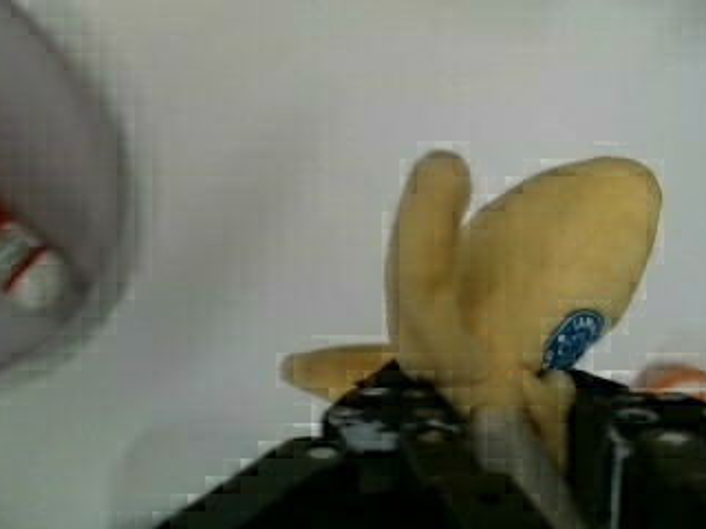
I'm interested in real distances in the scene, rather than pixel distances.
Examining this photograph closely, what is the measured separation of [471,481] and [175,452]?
1.057ft

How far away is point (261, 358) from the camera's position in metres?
0.383

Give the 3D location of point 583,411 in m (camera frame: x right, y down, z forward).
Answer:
(0.048, 0.030, 0.142)

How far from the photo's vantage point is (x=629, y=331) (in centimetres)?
37.6

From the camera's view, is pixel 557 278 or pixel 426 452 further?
pixel 557 278

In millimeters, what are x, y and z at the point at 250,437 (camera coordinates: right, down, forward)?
(-57, 97, 381)

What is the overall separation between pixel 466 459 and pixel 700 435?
1.85 inches

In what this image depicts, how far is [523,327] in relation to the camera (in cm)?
16.0

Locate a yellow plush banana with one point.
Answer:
(519, 274)

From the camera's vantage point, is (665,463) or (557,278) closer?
(665,463)

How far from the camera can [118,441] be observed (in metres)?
0.381

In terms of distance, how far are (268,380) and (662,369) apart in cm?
21.7

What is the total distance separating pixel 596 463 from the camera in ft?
0.445

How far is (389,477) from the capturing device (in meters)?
0.107

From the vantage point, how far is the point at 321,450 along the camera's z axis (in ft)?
0.353

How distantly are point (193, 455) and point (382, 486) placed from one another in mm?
299

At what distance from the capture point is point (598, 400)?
139 millimetres
